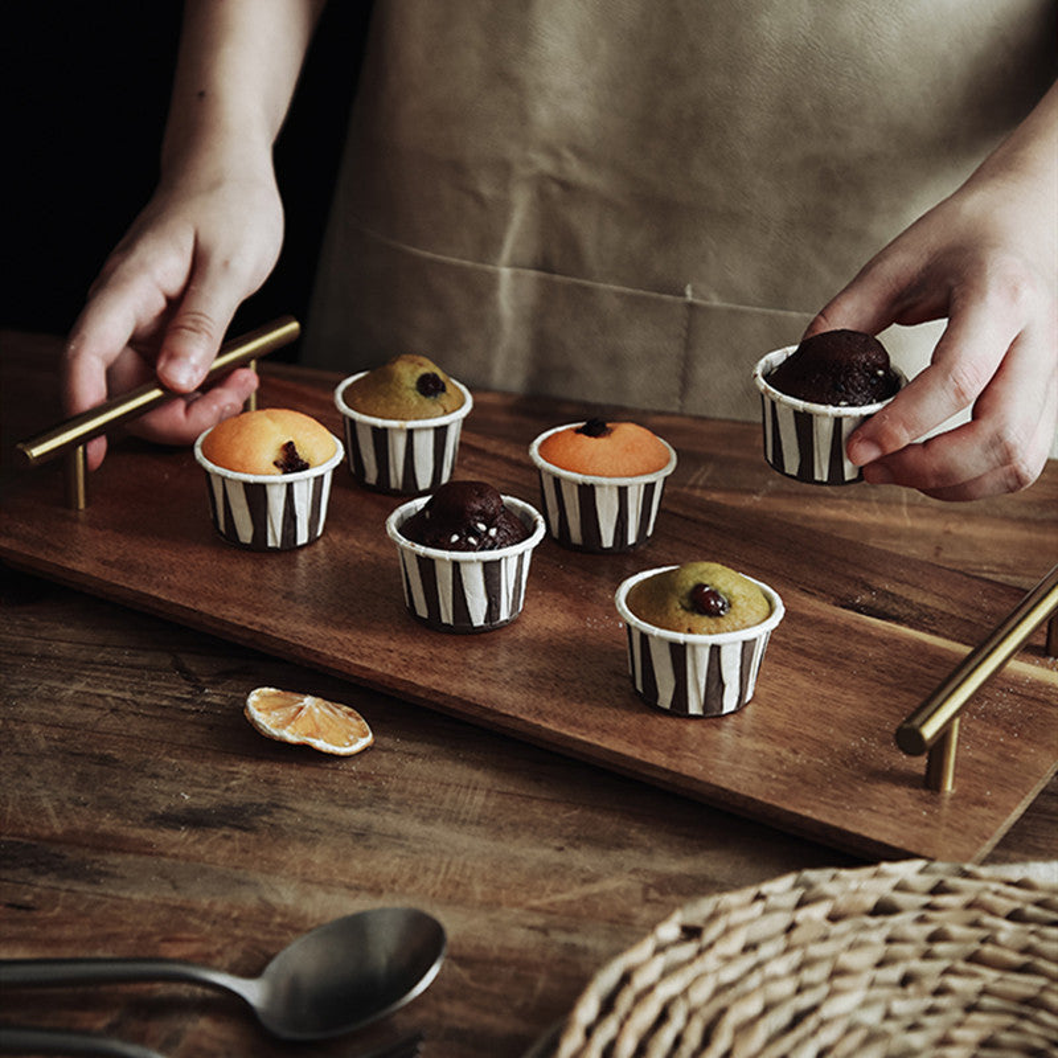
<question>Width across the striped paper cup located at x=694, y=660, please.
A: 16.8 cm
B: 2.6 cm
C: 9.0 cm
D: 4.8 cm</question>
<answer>D</answer>
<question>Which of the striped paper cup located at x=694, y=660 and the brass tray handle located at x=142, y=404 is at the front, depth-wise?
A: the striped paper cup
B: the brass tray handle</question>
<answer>A</answer>
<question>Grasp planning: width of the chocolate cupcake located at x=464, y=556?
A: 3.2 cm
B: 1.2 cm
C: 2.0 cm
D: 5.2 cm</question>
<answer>D</answer>
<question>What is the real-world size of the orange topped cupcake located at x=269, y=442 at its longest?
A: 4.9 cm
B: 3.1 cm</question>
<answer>A</answer>
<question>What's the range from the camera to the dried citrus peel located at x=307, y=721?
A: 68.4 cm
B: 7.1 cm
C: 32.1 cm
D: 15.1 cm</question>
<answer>A</answer>
